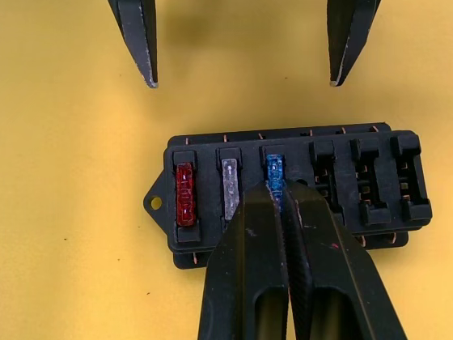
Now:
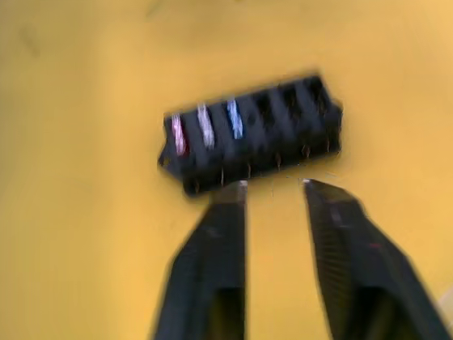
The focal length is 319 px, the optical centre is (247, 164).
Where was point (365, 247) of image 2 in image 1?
on the gripper
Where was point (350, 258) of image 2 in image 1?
on the gripper
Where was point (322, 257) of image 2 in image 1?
on the gripper
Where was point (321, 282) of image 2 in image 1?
on the gripper
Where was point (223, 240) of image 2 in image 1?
on the gripper
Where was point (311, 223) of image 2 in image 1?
on the gripper
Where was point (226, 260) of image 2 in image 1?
on the gripper
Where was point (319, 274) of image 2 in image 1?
on the gripper
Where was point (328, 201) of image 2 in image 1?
on the gripper
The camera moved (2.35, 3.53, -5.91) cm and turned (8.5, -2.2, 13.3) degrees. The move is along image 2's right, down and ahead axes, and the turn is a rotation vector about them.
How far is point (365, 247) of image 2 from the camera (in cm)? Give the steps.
Match in image 1: it moves with the camera, so can't triangulate
Depth ≈ 6.6 cm
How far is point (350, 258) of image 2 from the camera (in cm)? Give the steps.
Match in image 1: it moves with the camera, so can't triangulate
Depth ≈ 6.5 cm
